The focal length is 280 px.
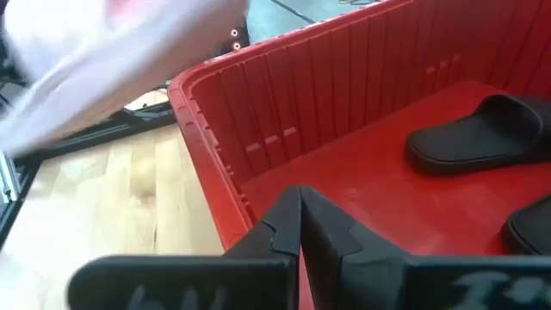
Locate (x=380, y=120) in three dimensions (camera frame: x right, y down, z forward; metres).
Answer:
(0.193, -0.059, 0.510)

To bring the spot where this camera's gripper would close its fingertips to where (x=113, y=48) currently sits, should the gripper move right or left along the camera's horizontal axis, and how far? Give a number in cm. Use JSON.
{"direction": "left", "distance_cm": 8.9}

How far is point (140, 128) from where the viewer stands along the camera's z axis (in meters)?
0.608

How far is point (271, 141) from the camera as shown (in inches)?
17.35

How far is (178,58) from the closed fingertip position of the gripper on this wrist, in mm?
91

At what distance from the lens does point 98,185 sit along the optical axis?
50.5 centimetres

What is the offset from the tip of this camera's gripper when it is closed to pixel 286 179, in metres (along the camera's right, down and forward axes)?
(0.008, 0.023, 0.341)

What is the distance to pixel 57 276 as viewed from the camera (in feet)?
1.249

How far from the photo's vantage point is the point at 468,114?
1.601 ft

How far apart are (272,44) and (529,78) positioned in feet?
1.460

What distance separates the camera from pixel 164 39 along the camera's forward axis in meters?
0.127

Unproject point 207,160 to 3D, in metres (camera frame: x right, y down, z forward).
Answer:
(-0.051, 0.005, 0.212)

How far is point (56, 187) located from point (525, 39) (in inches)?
33.58

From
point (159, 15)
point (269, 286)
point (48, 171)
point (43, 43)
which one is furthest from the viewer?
point (48, 171)

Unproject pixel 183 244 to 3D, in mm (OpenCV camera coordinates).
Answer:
(-128, 128, 395)

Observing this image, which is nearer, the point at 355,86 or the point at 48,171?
the point at 355,86

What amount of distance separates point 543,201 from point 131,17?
1.471 feet

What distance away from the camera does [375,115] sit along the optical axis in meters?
0.503

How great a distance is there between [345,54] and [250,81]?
5.74 inches

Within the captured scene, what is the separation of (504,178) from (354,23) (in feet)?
0.984

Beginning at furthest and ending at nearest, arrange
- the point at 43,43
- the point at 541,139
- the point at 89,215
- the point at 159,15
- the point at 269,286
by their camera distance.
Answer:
the point at 89,215, the point at 541,139, the point at 43,43, the point at 159,15, the point at 269,286

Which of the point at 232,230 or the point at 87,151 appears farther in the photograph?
the point at 87,151

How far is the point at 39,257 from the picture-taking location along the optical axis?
40.6 cm

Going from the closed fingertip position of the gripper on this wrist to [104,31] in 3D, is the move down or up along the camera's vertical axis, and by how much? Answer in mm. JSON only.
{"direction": "up", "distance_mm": 77}

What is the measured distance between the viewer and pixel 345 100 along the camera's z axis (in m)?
0.453

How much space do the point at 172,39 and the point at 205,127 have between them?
0.436 ft

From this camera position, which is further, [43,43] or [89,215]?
[89,215]
